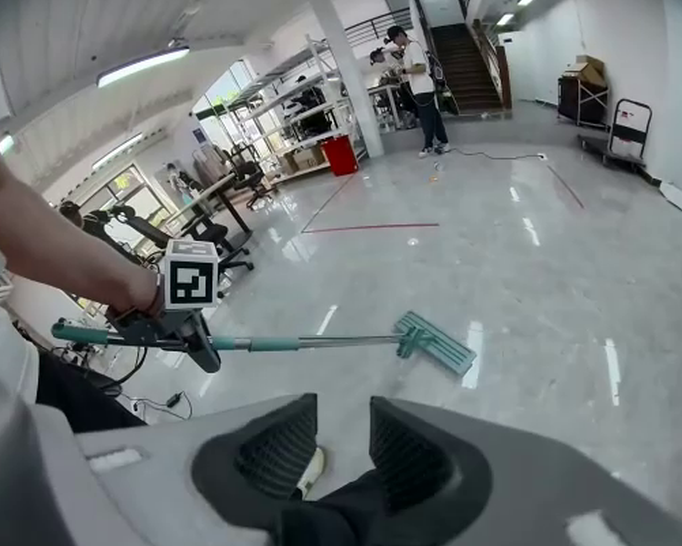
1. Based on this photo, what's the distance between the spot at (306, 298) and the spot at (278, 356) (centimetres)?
That's roughly 37.0 cm.
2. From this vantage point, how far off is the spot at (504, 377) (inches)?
21.6 in.
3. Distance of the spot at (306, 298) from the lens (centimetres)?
It's roughly 118.5 cm from the lens.
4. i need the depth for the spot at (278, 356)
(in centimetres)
I'd say 95.6 cm.
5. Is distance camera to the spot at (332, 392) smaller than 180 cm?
Yes
